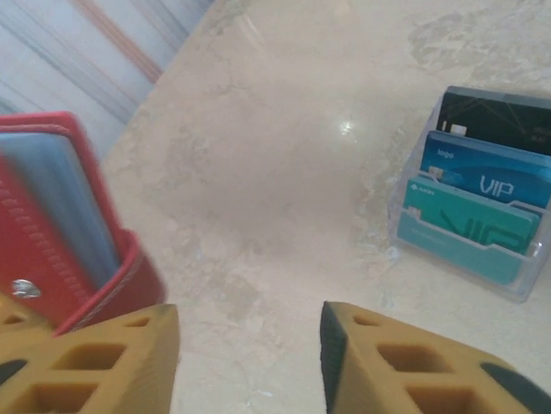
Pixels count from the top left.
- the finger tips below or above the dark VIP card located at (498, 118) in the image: below
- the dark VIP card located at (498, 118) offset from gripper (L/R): 177 mm right
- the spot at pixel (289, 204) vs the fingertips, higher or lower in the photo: higher
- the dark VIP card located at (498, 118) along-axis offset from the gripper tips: 193 mm
